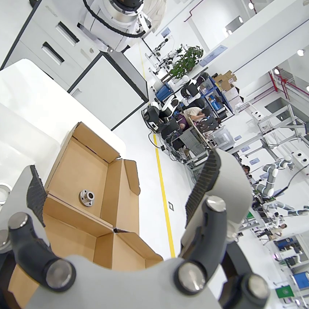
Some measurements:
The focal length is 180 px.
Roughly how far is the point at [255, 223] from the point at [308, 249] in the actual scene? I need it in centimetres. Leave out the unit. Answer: 295
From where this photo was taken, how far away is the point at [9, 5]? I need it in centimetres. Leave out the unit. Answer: 214
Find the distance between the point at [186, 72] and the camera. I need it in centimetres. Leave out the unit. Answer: 508
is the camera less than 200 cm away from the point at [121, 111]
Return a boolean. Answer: true
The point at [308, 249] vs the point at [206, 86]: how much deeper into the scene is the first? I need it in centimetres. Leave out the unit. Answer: 103
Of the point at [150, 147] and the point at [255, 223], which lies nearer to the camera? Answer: point at [150, 147]
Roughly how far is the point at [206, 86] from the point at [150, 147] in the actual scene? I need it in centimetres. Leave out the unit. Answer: 247
